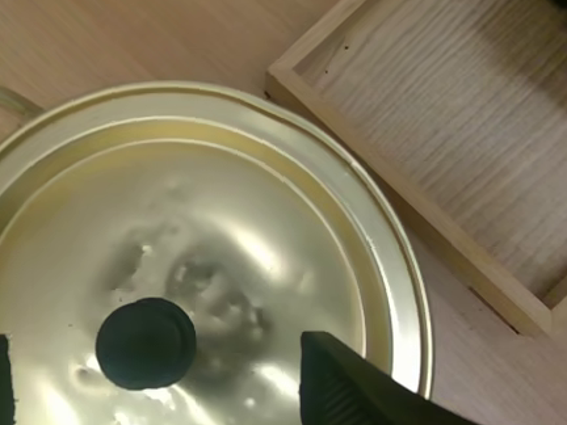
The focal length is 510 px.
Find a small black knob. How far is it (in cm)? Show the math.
Location: (145, 345)
Opposite edges: (146, 298), (146, 387)
Size in pixels = 387 - 298 = 89 px
True size: about 2.4 cm
Distance = focal length * true size / size in pixels = 510 * 2.4 / 89 = 13.8 cm
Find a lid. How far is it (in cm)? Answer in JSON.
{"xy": [197, 197], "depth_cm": 17.4}
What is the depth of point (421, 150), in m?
0.231
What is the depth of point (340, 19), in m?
0.226
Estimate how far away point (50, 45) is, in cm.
26.4
